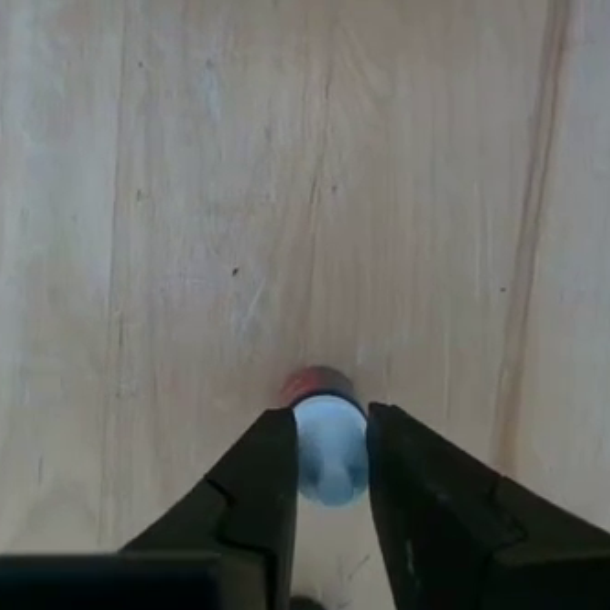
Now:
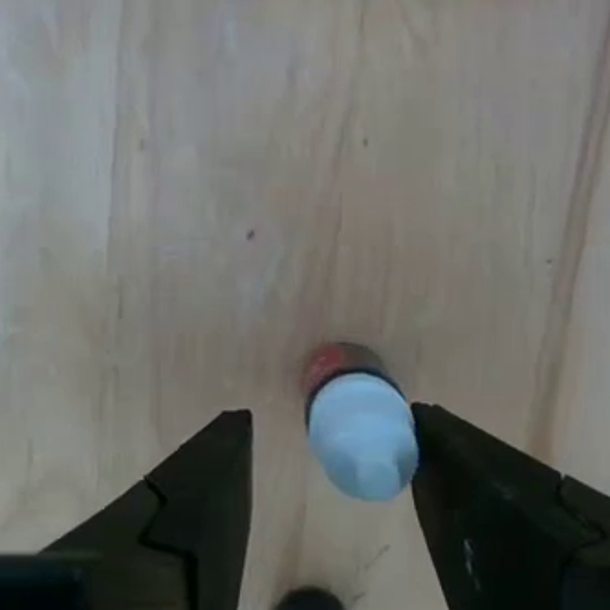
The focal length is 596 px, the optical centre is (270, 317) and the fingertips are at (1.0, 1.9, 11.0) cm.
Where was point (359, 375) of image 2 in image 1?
[325, 396]
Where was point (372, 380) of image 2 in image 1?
[336, 400]
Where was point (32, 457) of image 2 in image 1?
[41, 474]
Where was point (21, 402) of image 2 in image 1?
[32, 424]
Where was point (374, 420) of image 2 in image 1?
[335, 435]
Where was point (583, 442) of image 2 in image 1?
[545, 451]
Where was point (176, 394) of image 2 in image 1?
[172, 415]
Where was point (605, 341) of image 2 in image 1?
[559, 359]
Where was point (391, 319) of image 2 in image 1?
[362, 345]
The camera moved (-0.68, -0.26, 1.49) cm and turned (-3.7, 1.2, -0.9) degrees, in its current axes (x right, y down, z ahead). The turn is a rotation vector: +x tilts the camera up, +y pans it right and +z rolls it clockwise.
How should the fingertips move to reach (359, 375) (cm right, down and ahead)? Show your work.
Same point in image 1: (325, 396)
Lens distortion: small
Corrected for the turn = (325, 396) rotated by (3.7, -1.2, 0.9) degrees = (311, 358)
Shift in x = 311 - 359 = -48 px
Pixels from centre = 311 - 270 = 41 px
Depth = (focal length * move right - pixels from centre * move ahead) / shift = (596 * (-0.68) - 41 * 1.49) / (-48) = (-405.28 - 61.09) / (-48) = -466.37 / (-48) = 9.7 cm
Right of the camera = (x - centre x) * depth / focal length = (359 - 270) * 9.7 / 596 = 1.4 cm
Down from the camera = (y - centre y) * depth / focal length = (375 - 317) * 9.7 / 596 = 0.9 cm
From the fingertips = (right, down, depth) - fingertips = (1.4, 0.9, 9.7) - (1.0, 1.9, 11.0) = (0.4, -1.0, -1.3) cm
Between the fingers? maybe
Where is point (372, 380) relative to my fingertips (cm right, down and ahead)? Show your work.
Same point in image 1: (336, 400)
Lens distortion: small
Corrected for the turn = (336, 400) rotated by (3.7, -1.2, 0.9) degrees = (322, 362)
Shift in x = 322 - 372 = -50 px
Pixels from centre = 322 - 270 = 52 px
Depth = (focal length * move right - pixels from centre * move ahead) / shift = (596 * (-0.68) - 52 * 1.49) / (-50) = (-405.28 - 77.48) / (-50) = -482.76 / (-50) = 9.7 cm
Right of the camera = (x - centre x) * depth / focal length = (372 - 270) * 9.7 / 596 = 1.7 cm
Down from the camera = (y - centre y) * depth / focal length = (380 - 317) * 9.7 / 596 = 1.0 cm
From the fingertips = (right, down, depth) - fingertips = (1.7, 1.0, 9.7) - (1.0, 1.9, 11.0) = (0.7, -0.9, -1.3) cm
Between the fingers? maybe
